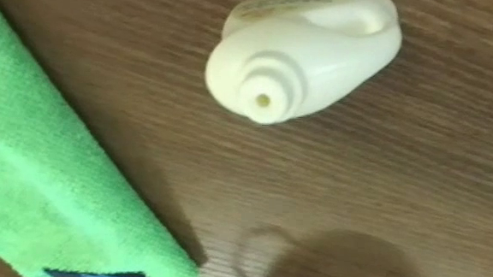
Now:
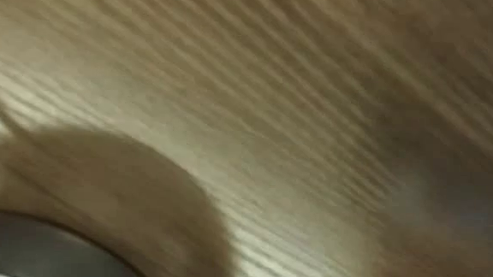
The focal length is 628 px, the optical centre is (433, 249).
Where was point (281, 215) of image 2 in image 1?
[438, 250]
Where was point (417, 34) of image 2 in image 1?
[479, 141]
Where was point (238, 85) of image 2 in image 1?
[402, 192]
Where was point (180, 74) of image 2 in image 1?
[374, 196]
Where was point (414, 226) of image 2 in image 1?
out of view
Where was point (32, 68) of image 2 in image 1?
[308, 216]
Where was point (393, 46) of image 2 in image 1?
[470, 150]
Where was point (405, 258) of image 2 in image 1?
out of view
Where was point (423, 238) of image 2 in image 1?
out of view
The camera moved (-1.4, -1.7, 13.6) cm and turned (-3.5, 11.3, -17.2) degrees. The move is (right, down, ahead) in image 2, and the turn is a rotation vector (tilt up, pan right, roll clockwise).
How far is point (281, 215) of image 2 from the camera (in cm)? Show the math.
Match in image 1: (438, 250)
Lens distortion: small
With the camera's turn undone = (438, 250) rotated by (3.5, -11.3, 17.2) degrees = (320, 194)
Disparity in x = 320 − 281 = 39 px
Pixels from centre = 320 − 433 = -113 px
Depth = (focal length × move right − pixels from centre × move ahead) / disparity = (628 × (-1.4) − (-113) × 13.6) / 39 = (-879.2 − (-1536.8)) / 39 = 657.6 / 39 = 16.9 cm
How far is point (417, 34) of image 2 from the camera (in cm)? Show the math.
Match in image 1: (479, 141)
Lens distortion: small
With the camera's turn undone = (479, 141) rotated by (3.5, -11.3, 17.2) degrees = (393, 102)
Disparity in y = 102 − 34 = 68 px
Pixels from centre = 102 − 249 = -147 px
Depth = (focal length × move down − pixels from centre × move ahead) / disparity = (628 × (-1.7) − (-147) × 13.6) / 68 = (-1067.6 − (-1999.2)) / 68 = 931.6 / 68 = 13.7 cm
